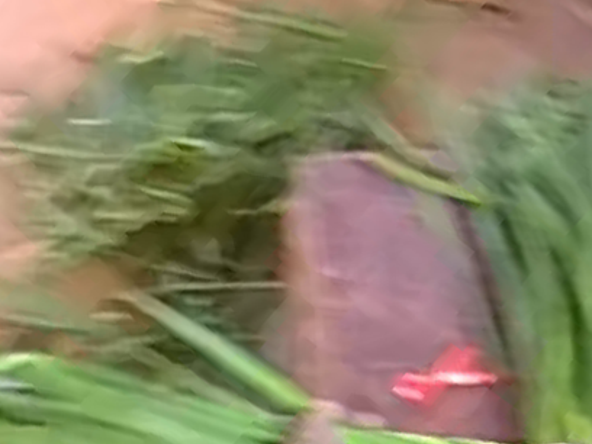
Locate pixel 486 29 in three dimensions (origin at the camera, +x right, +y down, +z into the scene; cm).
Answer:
(25.1, -25.4, 142.1)

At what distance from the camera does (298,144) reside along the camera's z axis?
47.02 inches

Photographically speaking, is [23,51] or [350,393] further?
[23,51]

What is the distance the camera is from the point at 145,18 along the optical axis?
1.389 m

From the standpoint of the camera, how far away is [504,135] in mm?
909

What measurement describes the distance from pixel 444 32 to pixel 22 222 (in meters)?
0.624

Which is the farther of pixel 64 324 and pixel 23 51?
pixel 23 51

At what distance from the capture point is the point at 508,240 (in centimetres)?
82.6

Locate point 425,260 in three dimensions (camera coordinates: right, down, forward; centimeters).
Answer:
(10.3, 3.0, 86.1)

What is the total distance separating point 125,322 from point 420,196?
0.352m

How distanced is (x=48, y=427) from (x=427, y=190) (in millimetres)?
455

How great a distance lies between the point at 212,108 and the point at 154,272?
8.86 inches

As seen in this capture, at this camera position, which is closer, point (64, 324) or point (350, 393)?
point (350, 393)

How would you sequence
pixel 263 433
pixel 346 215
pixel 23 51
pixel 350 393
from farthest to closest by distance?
pixel 23 51 > pixel 346 215 > pixel 350 393 > pixel 263 433

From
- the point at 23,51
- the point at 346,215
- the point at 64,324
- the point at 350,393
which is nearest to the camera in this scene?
the point at 350,393

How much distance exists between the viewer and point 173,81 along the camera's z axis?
126.3 centimetres

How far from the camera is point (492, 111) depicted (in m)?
0.935

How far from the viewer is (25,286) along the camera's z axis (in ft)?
3.810

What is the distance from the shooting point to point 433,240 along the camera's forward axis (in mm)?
872

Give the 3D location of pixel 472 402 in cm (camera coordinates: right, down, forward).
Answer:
(12.3, 12.6, 76.9)

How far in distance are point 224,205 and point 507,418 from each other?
20.50 inches

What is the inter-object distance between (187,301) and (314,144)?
235 mm

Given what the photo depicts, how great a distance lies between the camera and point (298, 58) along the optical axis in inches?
52.68
